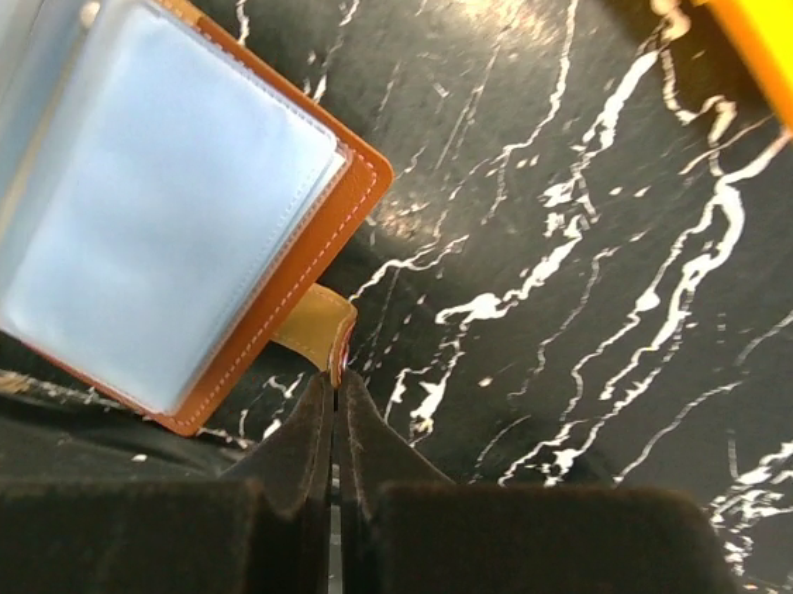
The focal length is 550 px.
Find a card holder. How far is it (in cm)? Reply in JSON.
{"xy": [180, 193], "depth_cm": 13.3}
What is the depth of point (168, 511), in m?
0.032
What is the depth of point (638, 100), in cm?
15.2
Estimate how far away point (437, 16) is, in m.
0.137
